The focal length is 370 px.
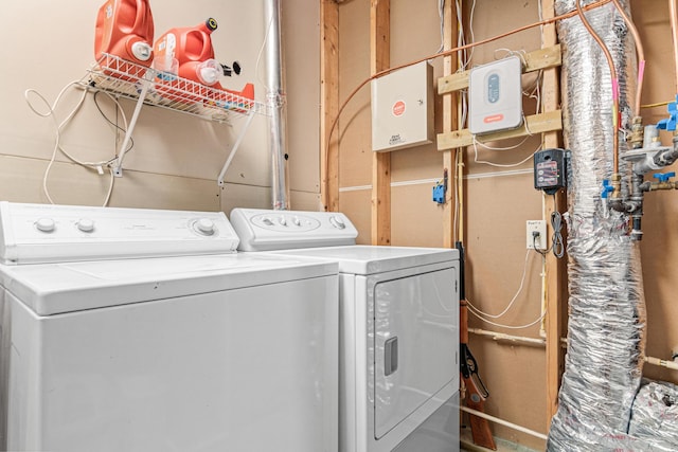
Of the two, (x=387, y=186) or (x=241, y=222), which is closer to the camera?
(x=241, y=222)

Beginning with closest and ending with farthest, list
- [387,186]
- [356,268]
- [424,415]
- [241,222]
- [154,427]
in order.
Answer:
[154,427], [356,268], [424,415], [241,222], [387,186]

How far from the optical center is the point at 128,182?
5.53 feet

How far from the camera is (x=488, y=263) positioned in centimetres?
193

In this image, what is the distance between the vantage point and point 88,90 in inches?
62.4

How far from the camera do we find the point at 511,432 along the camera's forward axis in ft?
6.02

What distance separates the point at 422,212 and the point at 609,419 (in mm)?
1274

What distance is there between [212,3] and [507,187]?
1.86m

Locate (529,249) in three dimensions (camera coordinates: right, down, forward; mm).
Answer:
(922, 113, 1773)

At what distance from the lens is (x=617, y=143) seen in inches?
53.3

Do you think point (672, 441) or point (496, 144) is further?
point (496, 144)

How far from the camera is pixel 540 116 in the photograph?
5.49ft

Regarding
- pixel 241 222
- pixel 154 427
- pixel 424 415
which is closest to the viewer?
pixel 154 427

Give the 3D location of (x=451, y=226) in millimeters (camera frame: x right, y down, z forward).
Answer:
(618, 0, 2004)

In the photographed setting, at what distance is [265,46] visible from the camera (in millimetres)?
2176

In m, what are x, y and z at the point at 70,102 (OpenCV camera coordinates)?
(-1.13, -0.52, 1.54)

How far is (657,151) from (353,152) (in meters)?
1.67

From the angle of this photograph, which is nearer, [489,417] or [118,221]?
[118,221]

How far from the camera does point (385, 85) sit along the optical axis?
2238 mm

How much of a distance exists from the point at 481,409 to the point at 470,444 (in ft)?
0.64

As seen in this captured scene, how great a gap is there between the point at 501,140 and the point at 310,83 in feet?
4.43

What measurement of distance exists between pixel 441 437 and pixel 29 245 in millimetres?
1697

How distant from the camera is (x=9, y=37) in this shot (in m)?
1.40
